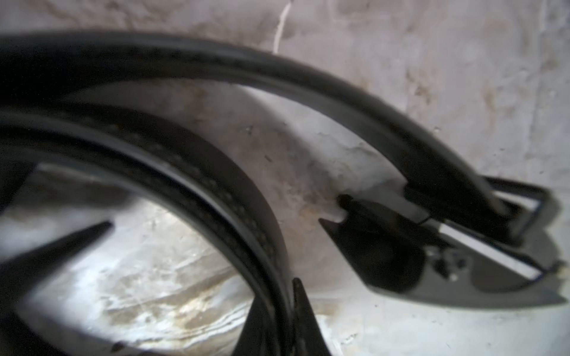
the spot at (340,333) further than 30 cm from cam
no
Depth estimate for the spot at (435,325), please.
about 11.8 cm
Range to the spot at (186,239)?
about 8.6 cm
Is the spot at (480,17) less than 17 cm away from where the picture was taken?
yes
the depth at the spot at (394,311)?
about 11.1 cm
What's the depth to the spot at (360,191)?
about 8.9 cm
